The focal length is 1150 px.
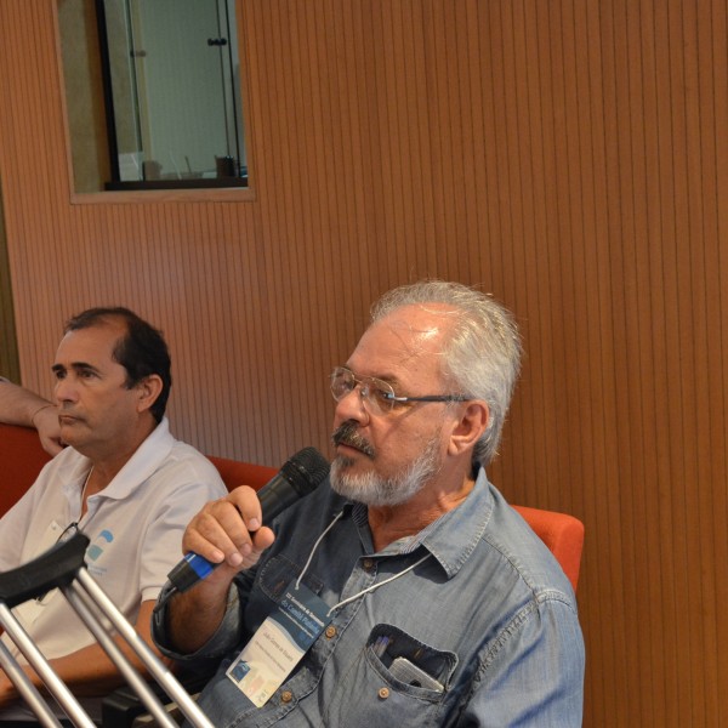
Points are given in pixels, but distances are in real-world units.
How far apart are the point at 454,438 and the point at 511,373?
18 centimetres

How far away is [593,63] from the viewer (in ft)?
8.30

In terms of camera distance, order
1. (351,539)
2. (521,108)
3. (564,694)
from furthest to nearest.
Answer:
(521,108) > (351,539) > (564,694)

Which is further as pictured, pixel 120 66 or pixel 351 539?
pixel 120 66

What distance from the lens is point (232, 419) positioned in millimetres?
3635

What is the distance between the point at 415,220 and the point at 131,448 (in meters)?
0.92

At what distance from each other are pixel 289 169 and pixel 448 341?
1330 mm

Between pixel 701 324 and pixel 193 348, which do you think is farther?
pixel 193 348

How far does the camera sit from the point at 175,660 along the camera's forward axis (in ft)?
7.34

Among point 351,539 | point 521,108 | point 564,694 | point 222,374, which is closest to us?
point 564,694

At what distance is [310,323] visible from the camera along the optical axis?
3.30 m

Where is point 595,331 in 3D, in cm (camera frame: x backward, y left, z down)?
(-265, -53, -7)

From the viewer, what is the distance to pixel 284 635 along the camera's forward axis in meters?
2.06

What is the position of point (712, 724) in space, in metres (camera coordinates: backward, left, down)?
(-2.65, -0.80, 0.83)

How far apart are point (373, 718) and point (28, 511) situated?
1494 mm

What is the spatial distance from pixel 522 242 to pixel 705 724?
1.20 meters

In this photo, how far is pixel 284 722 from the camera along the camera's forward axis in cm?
198

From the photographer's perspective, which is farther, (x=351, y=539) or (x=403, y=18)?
(x=403, y=18)

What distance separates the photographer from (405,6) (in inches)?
113

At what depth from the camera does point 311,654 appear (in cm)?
203

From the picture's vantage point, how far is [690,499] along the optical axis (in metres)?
2.56

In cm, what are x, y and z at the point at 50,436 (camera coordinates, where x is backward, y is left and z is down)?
(-328, 89, 21)

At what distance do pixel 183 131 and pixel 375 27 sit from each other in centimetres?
100
